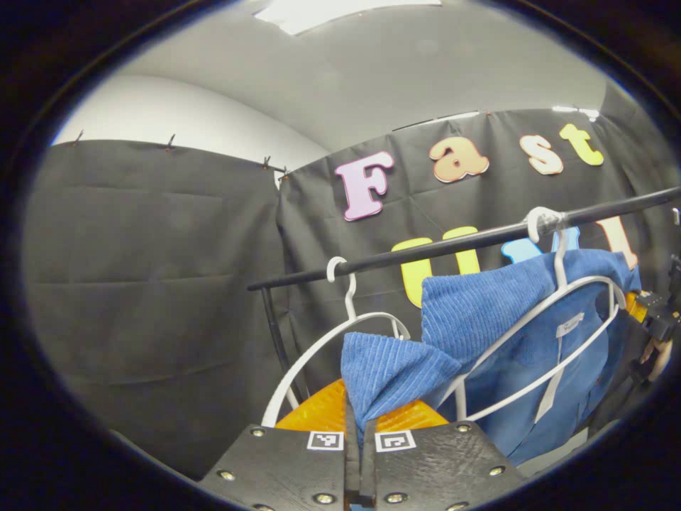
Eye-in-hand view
[request] Please report the distance between the lens and the surface at (173, 204).
[reply] About 78.3 cm.
[request] checking depth order, the surface at (498, 238) or the surface at (337, 352) nearer the camera?
[reply] The surface at (498, 238).
[request] What distance separates the surface at (175, 271) from the surface at (264, 117)?
[reply] About 193.8 cm.
[request] is the surface at (175, 271) closer than 49 cm to the camera
[reply] No.
[request] Find the depth of the surface at (391, 380).
[reply] About 9.7 cm.
